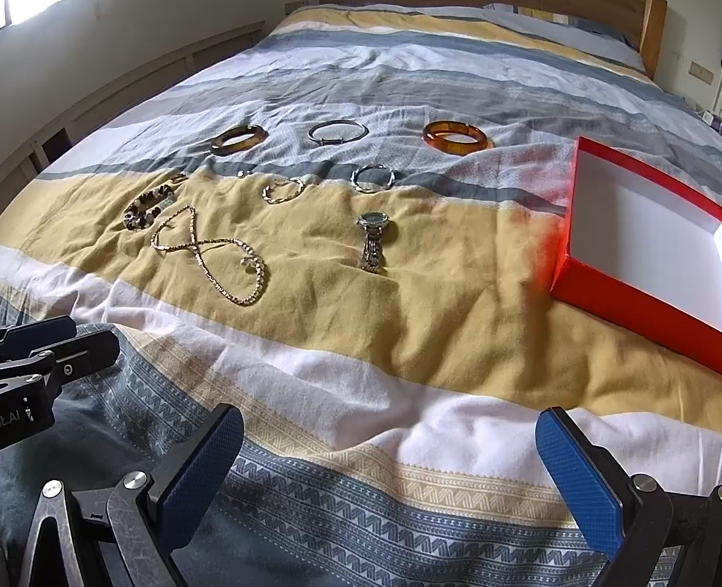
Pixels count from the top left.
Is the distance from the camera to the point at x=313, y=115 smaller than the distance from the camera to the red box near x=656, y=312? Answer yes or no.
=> no
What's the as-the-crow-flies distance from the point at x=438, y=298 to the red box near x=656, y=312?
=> 0.144 meters
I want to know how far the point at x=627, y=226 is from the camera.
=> 0.247 meters
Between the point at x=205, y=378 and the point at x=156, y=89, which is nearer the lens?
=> the point at x=205, y=378
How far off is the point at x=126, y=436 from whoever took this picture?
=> 0.155 meters
